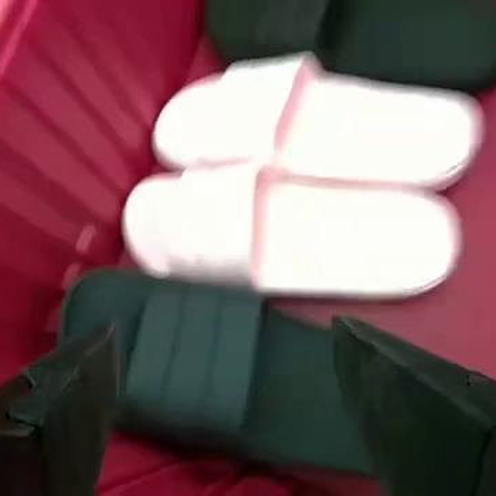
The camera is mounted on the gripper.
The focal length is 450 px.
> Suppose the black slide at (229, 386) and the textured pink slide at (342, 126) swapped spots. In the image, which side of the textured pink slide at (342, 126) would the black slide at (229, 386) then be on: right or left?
Right
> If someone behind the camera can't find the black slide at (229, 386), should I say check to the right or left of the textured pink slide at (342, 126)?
Left
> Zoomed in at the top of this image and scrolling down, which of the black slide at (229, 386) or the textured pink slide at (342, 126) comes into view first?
The textured pink slide
